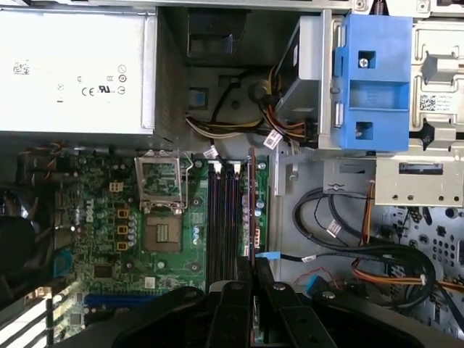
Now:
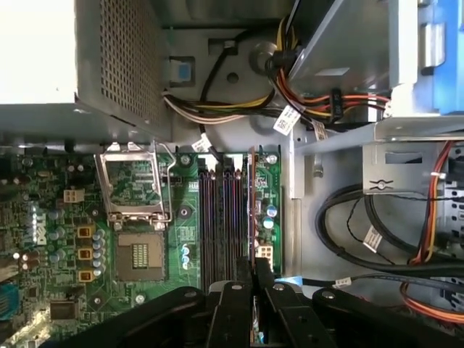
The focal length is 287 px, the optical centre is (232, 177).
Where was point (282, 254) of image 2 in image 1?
[267, 236]
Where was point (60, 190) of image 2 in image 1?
[105, 182]
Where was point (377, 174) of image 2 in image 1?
[333, 179]
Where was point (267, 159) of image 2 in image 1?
[259, 166]
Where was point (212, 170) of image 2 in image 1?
[218, 172]
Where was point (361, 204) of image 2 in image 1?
[325, 201]
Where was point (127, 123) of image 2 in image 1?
[169, 141]
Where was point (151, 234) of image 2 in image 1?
[171, 217]
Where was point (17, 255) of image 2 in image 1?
[73, 228]
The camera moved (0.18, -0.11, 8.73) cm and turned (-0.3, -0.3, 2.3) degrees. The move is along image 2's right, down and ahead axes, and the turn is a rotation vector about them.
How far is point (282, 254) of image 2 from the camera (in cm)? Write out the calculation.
Match in image 1: (267, 236)
Lens distortion: small
Corrected for the turn = (267, 236) rotated by (0.3, 0.3, -2.3) degrees = (271, 233)
Disparity in y = 233 - 254 = -21 px
Pixels from centre = 233 - 177 = 56 px
Depth = (focal length * move down - pixels from centre * move ahead) / disparity = (287 * (-0.11) - 56 * 8.73) / (-21) = (-31.57 - 488.88) / (-21) = -520.45 / (-21) = 24.8 cm
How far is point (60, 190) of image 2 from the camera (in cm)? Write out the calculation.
Match in image 1: (105, 182)
Lens distortion: small
Corrected for the turn = (105, 182) rotated by (0.3, 0.3, -2.3) degrees = (107, 186)
Disparity in x = 107 - 60 = 47 px
Pixels from centre = 107 - 232 = -125 px
Depth = (focal length * move right - pixels from centre * move ahead) / disparity = (287 * 0.18 - (-125) * 8.73) / 47 = (51.66 - (-1091.25)) / 47 = 1142.91 / 47 = 24.3 cm
